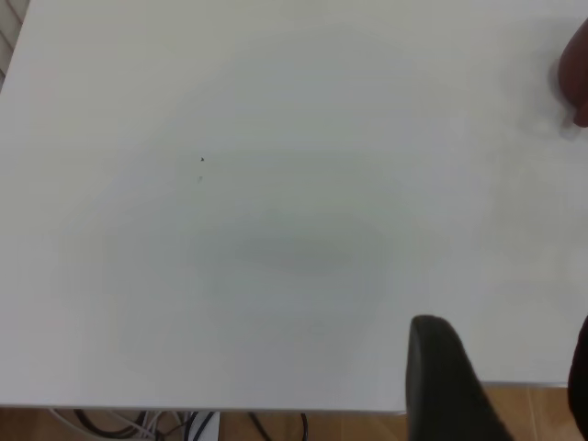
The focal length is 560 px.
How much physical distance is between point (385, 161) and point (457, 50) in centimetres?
16.5

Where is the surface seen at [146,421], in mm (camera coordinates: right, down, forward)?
(-373, 473, 1379)

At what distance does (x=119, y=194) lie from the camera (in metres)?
0.546

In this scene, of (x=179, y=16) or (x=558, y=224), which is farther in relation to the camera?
(x=179, y=16)

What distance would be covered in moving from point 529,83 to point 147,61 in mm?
410

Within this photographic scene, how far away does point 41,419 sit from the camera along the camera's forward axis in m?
1.400

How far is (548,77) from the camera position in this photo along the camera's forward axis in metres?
0.602

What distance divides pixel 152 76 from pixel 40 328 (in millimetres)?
284

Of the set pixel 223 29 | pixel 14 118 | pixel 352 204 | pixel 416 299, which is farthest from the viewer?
pixel 223 29

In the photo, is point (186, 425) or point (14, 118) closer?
point (14, 118)

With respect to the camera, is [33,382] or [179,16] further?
[179,16]

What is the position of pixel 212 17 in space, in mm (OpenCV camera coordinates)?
(-100, -238, 645)

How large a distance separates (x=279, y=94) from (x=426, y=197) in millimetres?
191

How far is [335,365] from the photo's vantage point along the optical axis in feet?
1.551

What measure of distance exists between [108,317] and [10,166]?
0.195 meters

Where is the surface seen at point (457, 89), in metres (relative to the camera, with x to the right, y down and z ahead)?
(0.166, -0.145, 0.597)

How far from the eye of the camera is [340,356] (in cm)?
47.6

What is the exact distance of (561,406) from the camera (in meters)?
1.412

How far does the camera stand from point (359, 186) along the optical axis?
54.7cm

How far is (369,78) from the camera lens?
1.985 feet

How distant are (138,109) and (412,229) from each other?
1.007 ft

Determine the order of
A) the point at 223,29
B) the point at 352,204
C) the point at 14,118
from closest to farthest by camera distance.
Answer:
the point at 352,204 < the point at 14,118 < the point at 223,29

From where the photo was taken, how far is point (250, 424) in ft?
4.574
